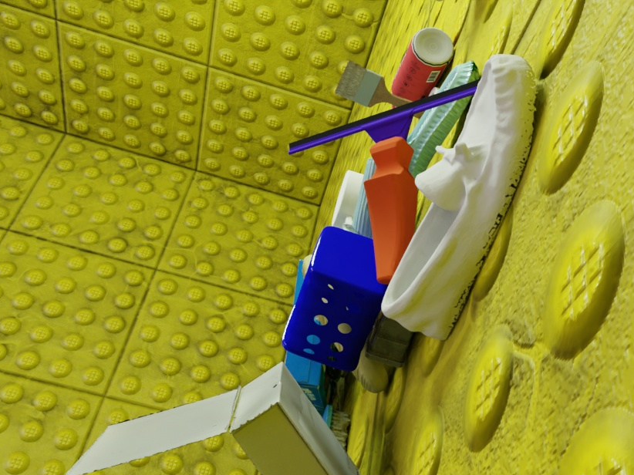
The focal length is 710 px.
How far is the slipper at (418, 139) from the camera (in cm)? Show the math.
Opposite edges: (476, 69), (349, 227)
Actual size across the line of sight ≈ 22.9 cm
Size in pixels = √((476 - 349)² + (227 - 69)²) = 203 px
Distance = focal length × actual size / size in pixels = 710 × 22.9 / 203 = 80.1 cm
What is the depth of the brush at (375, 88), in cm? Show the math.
Opposite edges: (343, 71), (409, 102)
Actual size across the line of sight ≈ 9.1 cm
Size in pixels = √((409 - 343)² + (102 - 71)²) = 73 px
Distance = focal length × actual size / size in pixels = 710 × 9.1 / 73 = 88.5 cm
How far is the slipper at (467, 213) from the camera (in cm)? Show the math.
Opposite edges: (525, 59), (402, 327)
Actual size across the line of sight ≈ 24.8 cm
Size in pixels = √((525 - 402)² + (327 - 59)²) = 295 px
Distance = focal length × actual size / size in pixels = 710 × 24.8 / 295 = 59.7 cm
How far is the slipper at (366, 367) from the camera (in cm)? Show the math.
Opposite edges: (302, 264), (388, 387)
Actual size across the line of sight ≈ 17.8 cm
Size in pixels = √((388 - 302)² + (387 - 264)²) = 150 px
Distance = focal length × actual size / size in pixels = 710 × 17.8 / 150 = 84.3 cm
